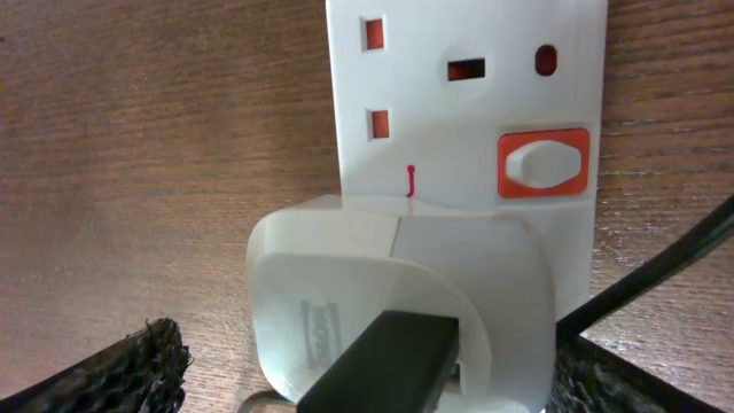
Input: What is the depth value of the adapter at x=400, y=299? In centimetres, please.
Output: Measured from the camera, the adapter at x=400, y=299 is 6.9 centimeters away.
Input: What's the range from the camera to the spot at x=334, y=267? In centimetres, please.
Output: The distance from the camera to the spot at x=334, y=267 comes out to 7.4 centimeters.
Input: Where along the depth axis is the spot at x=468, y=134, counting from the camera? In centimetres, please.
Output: The spot at x=468, y=134 has a depth from the camera of 9.0 centimeters.
